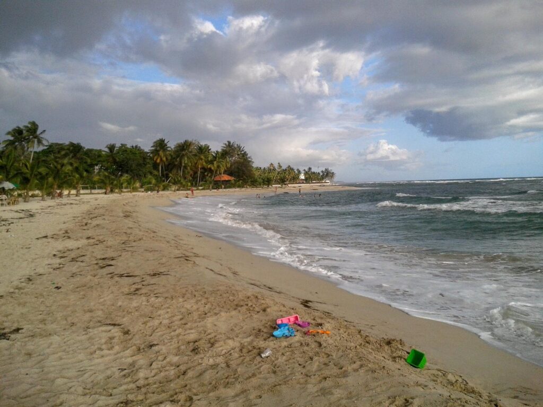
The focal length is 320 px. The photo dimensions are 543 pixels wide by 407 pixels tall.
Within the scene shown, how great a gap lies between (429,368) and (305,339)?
131 cm

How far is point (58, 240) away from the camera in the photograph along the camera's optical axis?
9.66 metres

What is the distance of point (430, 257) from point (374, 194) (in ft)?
166

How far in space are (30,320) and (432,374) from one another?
4.96 meters

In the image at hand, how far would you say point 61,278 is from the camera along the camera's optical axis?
20.3 ft

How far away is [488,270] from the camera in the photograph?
8.15 meters

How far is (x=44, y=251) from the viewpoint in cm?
833

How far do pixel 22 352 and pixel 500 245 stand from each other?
13.4m

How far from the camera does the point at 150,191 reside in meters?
52.9

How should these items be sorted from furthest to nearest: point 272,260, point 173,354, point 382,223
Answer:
1. point 382,223
2. point 272,260
3. point 173,354

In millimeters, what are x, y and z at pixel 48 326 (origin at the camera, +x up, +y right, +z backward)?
(-1589, -2875, -4184)

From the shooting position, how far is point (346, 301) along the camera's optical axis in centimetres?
582

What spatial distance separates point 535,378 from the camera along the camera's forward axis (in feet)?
11.4

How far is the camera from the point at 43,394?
2744 millimetres

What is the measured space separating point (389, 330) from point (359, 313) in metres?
0.71

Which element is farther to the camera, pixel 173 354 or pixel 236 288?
pixel 236 288

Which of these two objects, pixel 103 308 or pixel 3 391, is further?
pixel 103 308

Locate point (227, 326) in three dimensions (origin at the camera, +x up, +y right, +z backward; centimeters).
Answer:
(-156, -56, -411)

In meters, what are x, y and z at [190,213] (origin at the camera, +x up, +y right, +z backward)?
(-0.69, -5.72, -22.80)

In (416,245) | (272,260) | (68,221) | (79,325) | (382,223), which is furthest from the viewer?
(382,223)

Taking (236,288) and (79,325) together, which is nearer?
(79,325)

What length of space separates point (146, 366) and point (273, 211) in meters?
24.1

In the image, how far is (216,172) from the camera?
76.7 m
